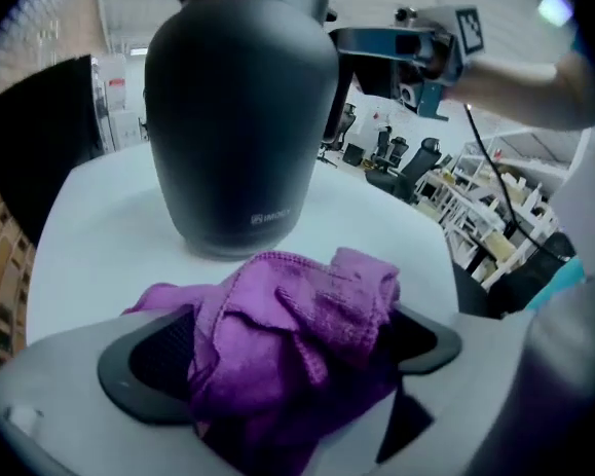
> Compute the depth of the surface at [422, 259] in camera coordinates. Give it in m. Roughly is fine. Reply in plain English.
Along the camera's viewing axis, the surface at [422, 259] is 0.21m out.
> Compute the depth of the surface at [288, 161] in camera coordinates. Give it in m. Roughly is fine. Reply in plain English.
Along the camera's viewing axis, the surface at [288, 161] is 0.09m out.
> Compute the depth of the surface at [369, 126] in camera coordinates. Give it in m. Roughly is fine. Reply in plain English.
Along the camera's viewing axis, the surface at [369, 126] is 3.16m out.
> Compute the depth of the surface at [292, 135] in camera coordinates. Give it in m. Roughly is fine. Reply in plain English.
Along the camera's viewing axis, the surface at [292, 135] is 0.08m out.
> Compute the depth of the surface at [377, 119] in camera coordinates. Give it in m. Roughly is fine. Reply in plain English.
Along the camera's viewing axis, the surface at [377, 119] is 3.03m out.
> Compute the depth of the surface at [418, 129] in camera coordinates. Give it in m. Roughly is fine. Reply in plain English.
Along the camera's viewing axis, the surface at [418, 129] is 2.75m out.
